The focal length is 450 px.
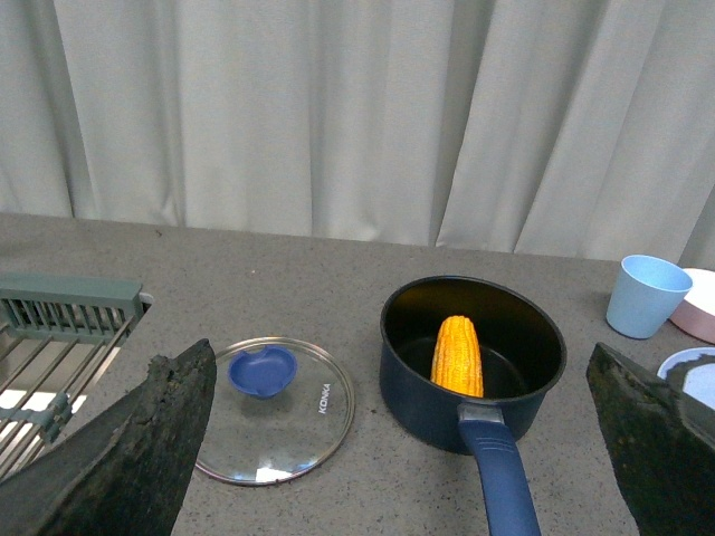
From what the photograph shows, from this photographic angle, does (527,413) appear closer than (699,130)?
Yes

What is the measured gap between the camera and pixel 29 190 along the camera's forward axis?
2.276ft

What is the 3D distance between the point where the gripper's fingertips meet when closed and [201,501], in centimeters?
31.9

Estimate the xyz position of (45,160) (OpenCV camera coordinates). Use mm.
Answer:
(-470, -173, 667)

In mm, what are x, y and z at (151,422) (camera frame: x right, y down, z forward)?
(-33, 24, 72)

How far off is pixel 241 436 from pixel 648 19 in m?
0.641

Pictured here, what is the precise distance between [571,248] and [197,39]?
0.616 meters

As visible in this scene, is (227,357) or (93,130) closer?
(227,357)

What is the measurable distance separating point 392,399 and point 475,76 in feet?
1.378

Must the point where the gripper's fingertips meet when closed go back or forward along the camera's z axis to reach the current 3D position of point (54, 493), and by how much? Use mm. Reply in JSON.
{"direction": "back", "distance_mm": 43}

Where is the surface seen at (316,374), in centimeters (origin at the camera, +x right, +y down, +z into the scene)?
(-4.1, 10.4, 46.2)

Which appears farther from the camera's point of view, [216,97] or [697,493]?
[216,97]

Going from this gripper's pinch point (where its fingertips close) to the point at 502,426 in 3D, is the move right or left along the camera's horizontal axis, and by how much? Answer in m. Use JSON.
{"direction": "right", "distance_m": 0.099}

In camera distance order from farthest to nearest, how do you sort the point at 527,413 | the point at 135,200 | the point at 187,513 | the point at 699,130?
the point at 135,200 → the point at 699,130 → the point at 527,413 → the point at 187,513

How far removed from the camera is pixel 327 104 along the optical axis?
0.602 metres

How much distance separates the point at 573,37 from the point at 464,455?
509 mm

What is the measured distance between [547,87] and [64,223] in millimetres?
745

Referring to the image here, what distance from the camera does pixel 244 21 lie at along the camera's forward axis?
1.789ft

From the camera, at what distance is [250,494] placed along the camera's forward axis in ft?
1.158

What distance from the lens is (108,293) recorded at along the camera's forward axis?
559 millimetres

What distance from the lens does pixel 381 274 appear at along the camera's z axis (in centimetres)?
63.5

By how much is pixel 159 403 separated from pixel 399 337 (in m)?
0.414

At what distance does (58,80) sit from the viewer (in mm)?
620

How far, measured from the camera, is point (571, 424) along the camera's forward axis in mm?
432

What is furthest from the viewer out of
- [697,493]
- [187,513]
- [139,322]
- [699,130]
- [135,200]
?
[135,200]

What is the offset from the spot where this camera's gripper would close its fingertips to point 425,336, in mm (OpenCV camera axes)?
(67, 52, 404)

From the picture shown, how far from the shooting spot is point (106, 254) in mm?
641
